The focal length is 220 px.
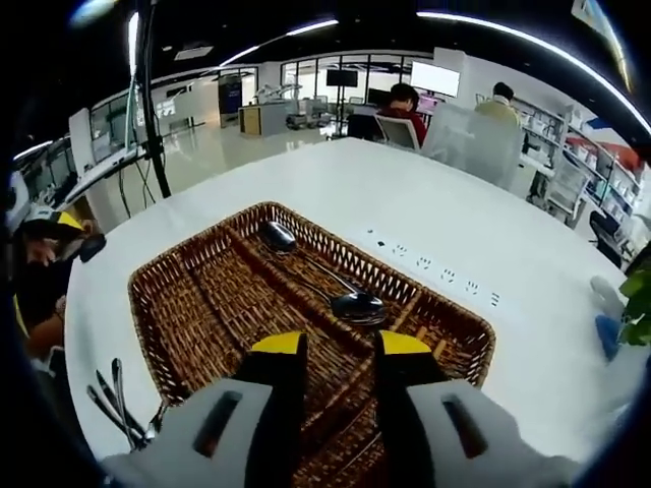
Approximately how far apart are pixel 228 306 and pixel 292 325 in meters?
0.082

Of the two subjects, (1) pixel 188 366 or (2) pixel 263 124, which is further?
(2) pixel 263 124

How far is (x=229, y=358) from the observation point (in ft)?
0.558

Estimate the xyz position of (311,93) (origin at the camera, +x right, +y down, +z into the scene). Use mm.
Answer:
(-668, -3824, 4793)

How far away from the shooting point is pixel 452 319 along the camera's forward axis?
0.187 metres

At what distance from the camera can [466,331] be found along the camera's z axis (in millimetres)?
180

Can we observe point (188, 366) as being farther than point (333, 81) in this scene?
No

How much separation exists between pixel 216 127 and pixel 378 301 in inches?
257.11

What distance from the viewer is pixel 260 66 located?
4487mm

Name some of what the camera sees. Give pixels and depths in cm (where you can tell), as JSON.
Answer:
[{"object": "tray", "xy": [163, 295], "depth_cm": 21.3}, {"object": "loose cutlery", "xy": [120, 391]}]

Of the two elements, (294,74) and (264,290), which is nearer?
(264,290)

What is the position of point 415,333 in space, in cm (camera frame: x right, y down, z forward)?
(8.3, 10.3, 19.9)

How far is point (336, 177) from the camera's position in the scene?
20.72 inches

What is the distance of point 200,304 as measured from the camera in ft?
0.707

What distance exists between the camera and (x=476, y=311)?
228mm

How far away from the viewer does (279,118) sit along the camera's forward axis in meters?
4.024

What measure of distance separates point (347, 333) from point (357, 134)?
415.5 cm

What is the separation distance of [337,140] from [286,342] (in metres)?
0.884
